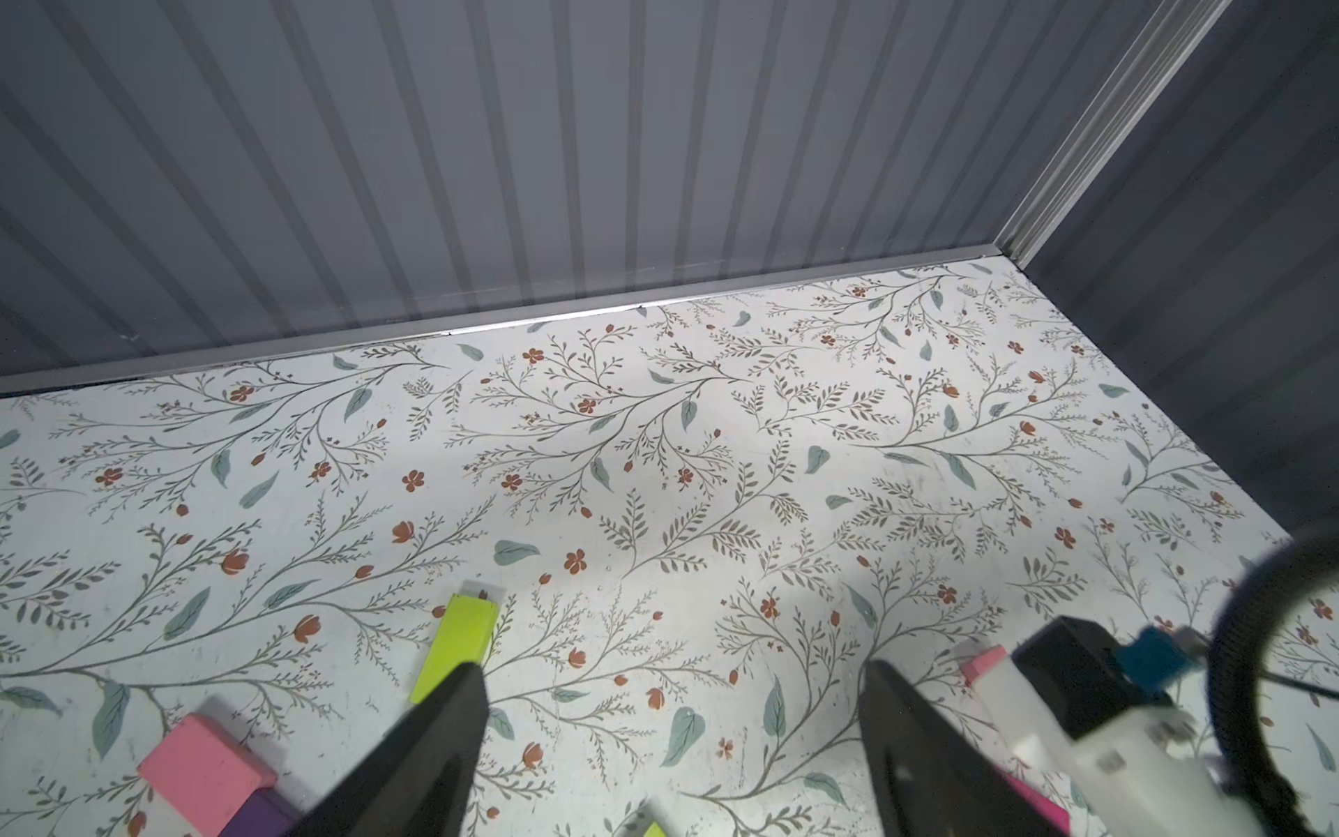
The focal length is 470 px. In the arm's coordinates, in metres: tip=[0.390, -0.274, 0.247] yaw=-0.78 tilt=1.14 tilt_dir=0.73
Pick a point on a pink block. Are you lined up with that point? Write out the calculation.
Pink block: pixel (207, 768)
Where the gripper would land if it went straight down: (625, 765)
Error right in the image ≈ -0.221 m
Error up in the image ≈ -0.002 m
Image right, in the arm's axes = (cos(yaw), sin(yaw)) = (cos(-0.78), sin(-0.78)) = (0.711, -0.703)
Image up, in the arm's axes = (-sin(yaw), cos(yaw)) = (0.703, 0.711)
Move = error right × image right + error up × image up = -0.221 × (0.711, -0.703) + (-0.002) × (0.703, 0.711) = (-0.159, 0.154) m
Target = tip + move = (0.390, -0.274) + (-0.159, 0.154) = (0.231, -0.120) m
Distance to move = √((-0.159)² + 0.154²) = 0.221 m
Lined up (within 0.02 m)? 0.221 ≥ 0.02, so no
